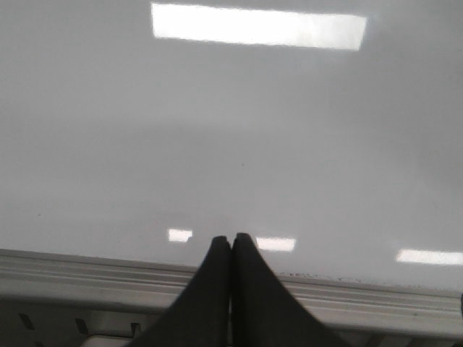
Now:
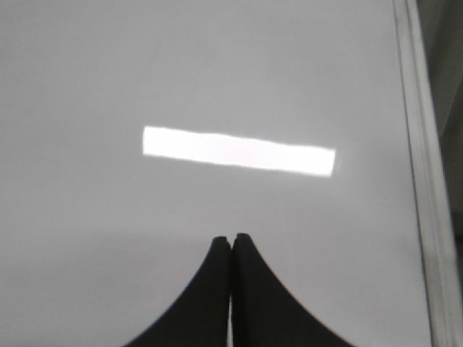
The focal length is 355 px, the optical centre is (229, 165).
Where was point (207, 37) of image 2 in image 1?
out of view
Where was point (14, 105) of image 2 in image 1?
out of view
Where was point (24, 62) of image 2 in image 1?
out of view
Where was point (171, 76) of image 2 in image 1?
out of view
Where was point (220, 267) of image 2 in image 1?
on the gripper
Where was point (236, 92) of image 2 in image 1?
out of view
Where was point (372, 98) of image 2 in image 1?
out of view
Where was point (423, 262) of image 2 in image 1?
out of view
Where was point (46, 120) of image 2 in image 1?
out of view
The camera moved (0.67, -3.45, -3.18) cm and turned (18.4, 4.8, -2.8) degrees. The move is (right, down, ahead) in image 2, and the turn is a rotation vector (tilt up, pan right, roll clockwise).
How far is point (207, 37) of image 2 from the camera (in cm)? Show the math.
In image 1: out of view, so can't triangulate
Depth by eye ≈ 40.7 cm
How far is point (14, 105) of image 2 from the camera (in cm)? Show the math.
In image 1: out of view, so can't triangulate
Depth by eye ≈ 34.2 cm
